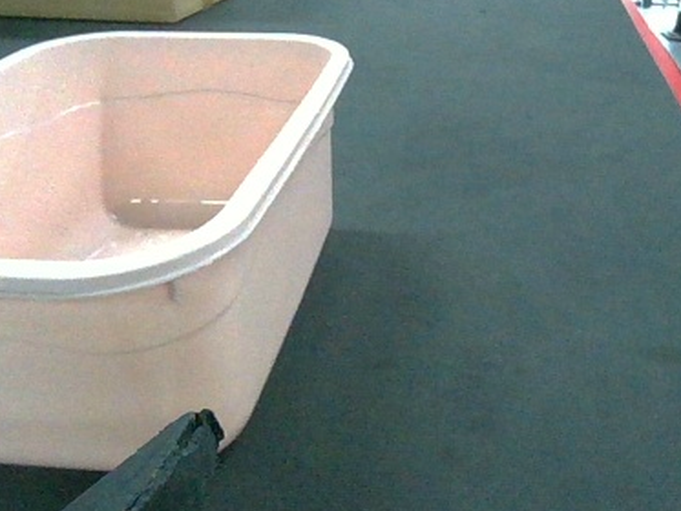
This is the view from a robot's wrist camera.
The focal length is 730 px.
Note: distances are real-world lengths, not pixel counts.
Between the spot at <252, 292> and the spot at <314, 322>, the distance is 132 millimeters.
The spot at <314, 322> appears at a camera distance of 496 millimeters.
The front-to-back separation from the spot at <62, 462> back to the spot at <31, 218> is 154 millimeters.
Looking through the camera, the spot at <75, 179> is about 581 millimeters away.
